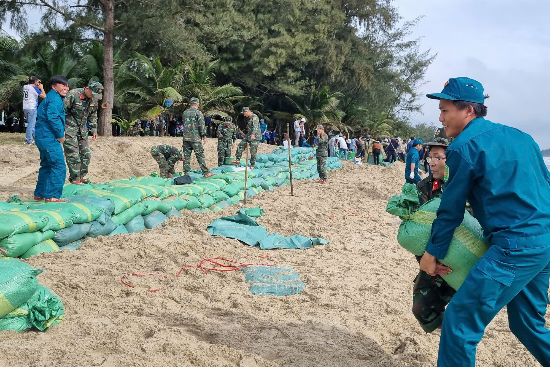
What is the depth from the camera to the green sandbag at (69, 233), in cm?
450.8
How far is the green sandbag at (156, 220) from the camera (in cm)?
574.2
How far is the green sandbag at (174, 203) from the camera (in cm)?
633.2
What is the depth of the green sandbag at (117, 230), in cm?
520.3
